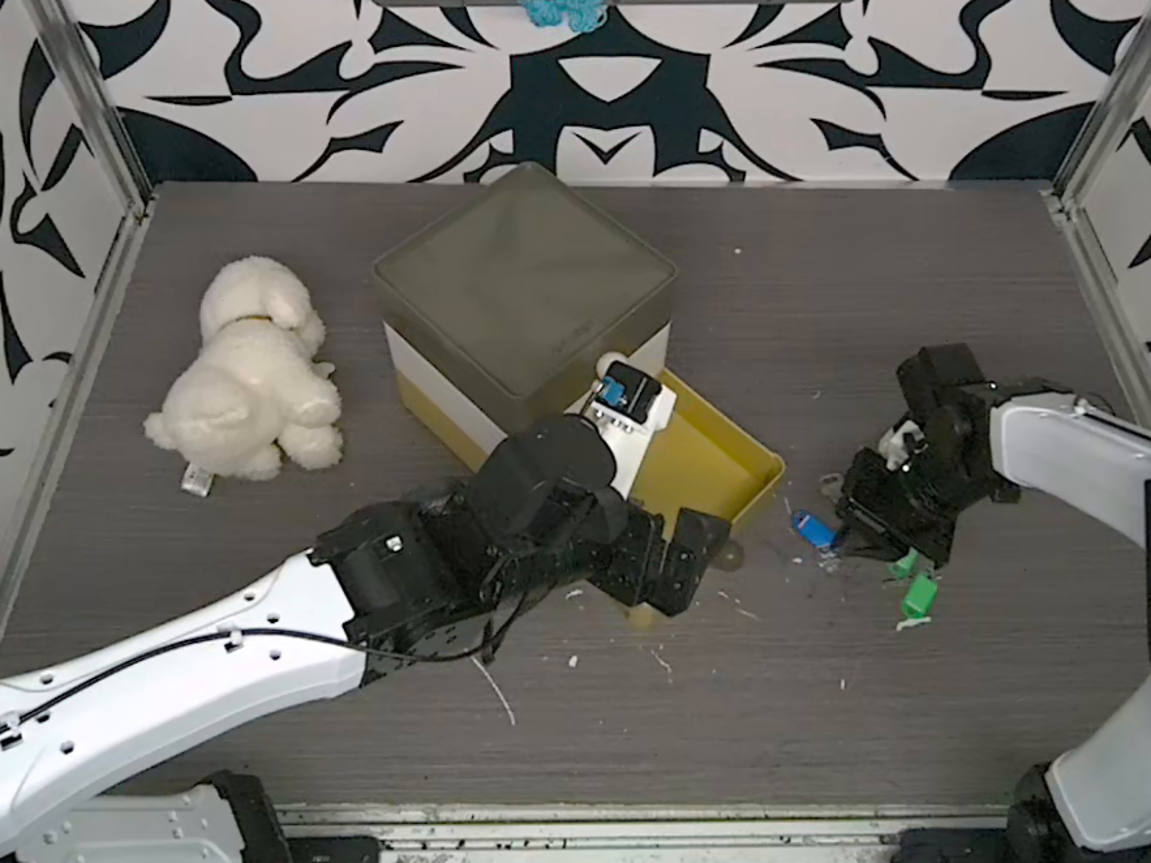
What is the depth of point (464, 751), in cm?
82.6
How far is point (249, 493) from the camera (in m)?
0.96
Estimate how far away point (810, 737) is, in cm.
82.7
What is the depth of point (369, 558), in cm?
52.4
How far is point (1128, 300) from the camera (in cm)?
117.8
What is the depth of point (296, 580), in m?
0.51
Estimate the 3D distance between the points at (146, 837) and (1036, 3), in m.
1.11
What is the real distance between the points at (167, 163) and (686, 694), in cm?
89.0
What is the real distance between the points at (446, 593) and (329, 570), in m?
0.06
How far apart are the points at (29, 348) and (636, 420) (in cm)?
73.6
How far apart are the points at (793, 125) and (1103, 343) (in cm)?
42.8
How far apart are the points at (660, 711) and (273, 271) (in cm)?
56.3
